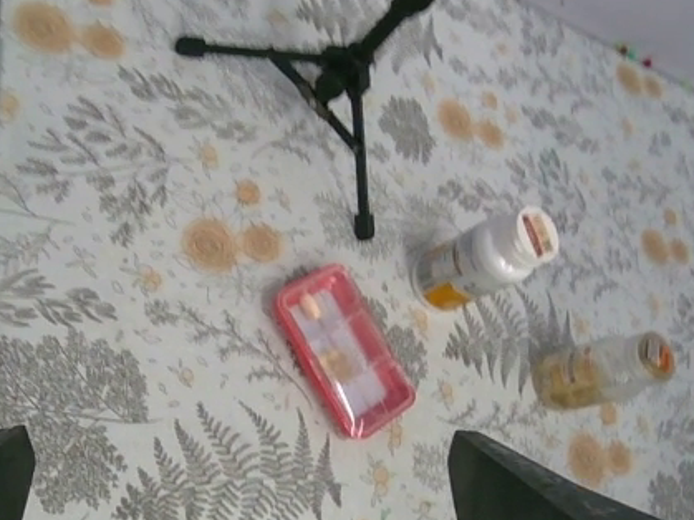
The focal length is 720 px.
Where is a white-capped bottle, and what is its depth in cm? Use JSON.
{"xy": [484, 255], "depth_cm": 49.2}
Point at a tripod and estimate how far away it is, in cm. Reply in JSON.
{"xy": [355, 73], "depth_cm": 49.5}
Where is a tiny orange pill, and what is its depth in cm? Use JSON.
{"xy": [308, 302], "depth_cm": 49.4}
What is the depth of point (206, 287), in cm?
47.7
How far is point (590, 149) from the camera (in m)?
0.712
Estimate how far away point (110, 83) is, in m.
0.484
